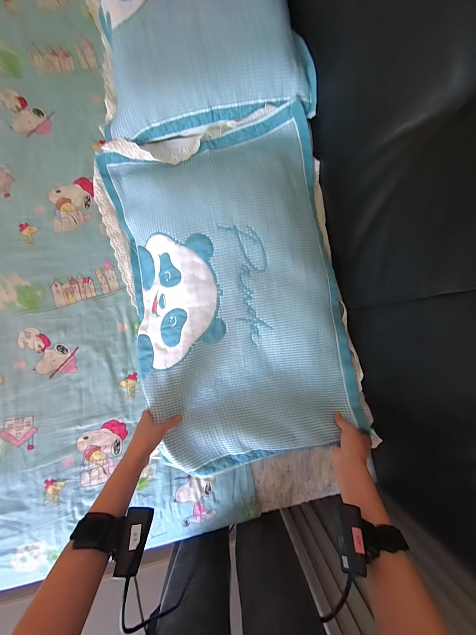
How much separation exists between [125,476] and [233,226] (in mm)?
479

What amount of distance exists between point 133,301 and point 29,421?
349 millimetres

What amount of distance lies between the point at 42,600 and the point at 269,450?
0.369 meters

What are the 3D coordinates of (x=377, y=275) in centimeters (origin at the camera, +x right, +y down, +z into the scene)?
(24.7, -7.4, 42.6)

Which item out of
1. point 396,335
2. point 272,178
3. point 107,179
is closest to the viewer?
point 396,335

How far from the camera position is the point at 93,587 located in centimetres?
29.1

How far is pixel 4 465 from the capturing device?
0.530 metres

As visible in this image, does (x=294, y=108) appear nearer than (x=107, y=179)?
Yes

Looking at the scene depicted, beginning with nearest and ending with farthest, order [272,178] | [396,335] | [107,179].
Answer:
[396,335] → [272,178] → [107,179]

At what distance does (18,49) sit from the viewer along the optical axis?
23.04 inches

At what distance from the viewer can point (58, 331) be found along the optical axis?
0.556 metres

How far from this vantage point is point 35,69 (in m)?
0.589

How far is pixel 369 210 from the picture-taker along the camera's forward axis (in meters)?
0.430

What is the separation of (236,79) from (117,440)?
2.682 feet

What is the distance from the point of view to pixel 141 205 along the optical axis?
55.0 cm

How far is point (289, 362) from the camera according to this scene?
1.737ft

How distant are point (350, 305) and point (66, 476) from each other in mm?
732

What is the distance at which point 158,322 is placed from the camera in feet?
1.709

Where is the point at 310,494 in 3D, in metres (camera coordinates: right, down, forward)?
(0.178, 0.432, 0.584)

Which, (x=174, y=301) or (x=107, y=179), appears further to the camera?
(x=107, y=179)

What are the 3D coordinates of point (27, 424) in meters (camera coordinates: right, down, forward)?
(-0.472, 0.241, 0.538)

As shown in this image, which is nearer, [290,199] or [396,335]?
[396,335]

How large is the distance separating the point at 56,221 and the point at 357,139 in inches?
26.69
